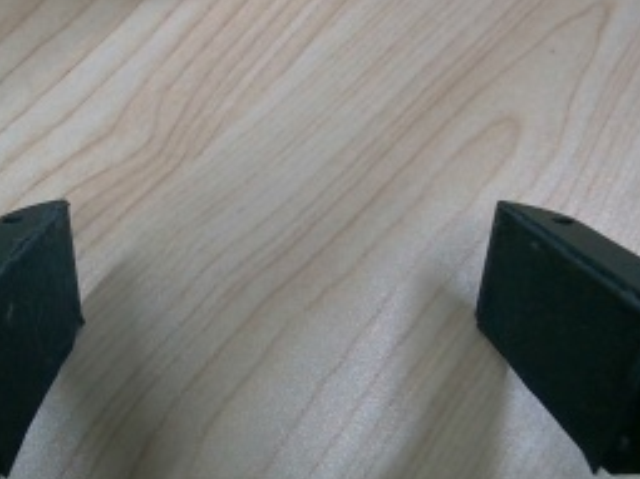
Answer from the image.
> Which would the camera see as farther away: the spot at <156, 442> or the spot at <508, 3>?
The spot at <508, 3>.
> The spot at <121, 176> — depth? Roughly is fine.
11cm.
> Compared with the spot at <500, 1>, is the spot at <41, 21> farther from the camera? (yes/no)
No.
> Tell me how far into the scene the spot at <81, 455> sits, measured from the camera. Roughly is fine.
9cm.
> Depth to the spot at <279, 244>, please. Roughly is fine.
11cm.
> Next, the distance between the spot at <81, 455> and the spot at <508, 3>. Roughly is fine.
14cm.
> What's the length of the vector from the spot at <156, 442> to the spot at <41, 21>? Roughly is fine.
10cm.
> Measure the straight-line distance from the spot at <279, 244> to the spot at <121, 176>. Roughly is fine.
4cm.
